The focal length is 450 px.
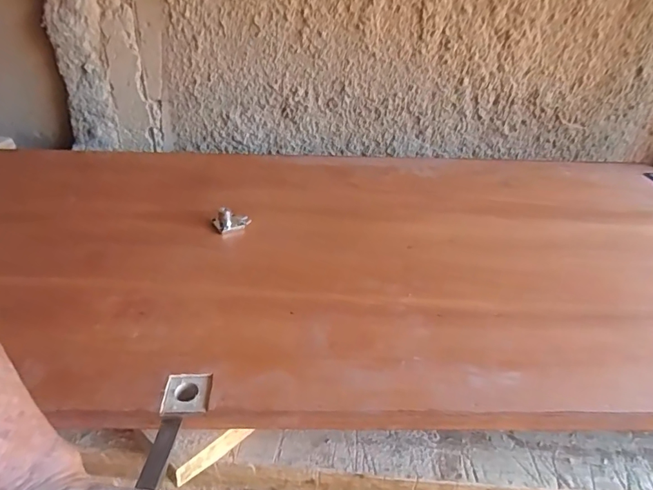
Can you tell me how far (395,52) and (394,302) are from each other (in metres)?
0.592

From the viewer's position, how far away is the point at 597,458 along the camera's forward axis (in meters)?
0.439

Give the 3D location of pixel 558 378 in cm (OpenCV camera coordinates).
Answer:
(22.9, 13.2, 44.8)

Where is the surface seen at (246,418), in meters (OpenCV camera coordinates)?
(-0.073, 0.158, 0.405)

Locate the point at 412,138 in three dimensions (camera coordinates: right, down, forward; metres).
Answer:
(0.191, -0.237, 0.996)

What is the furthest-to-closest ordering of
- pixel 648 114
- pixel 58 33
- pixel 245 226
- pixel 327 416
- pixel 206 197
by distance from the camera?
pixel 648 114, pixel 58 33, pixel 206 197, pixel 245 226, pixel 327 416

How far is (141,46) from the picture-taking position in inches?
35.08

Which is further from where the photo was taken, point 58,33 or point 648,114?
point 648,114

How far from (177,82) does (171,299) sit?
23.27 inches

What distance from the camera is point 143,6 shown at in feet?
2.798

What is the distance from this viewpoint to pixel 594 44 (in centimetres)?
89.9

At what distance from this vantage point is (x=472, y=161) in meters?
0.900

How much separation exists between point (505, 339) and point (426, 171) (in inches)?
17.19

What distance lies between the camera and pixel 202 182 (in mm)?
767

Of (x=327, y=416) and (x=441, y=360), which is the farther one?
(x=441, y=360)

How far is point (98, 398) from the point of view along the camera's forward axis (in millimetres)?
400

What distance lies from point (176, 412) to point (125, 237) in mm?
318

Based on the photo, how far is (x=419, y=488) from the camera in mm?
422

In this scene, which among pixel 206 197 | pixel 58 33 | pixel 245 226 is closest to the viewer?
pixel 245 226

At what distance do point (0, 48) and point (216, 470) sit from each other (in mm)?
986

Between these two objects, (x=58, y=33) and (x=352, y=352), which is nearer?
(x=352, y=352)

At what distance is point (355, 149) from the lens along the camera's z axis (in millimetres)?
1009

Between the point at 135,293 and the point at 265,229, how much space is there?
0.212 m
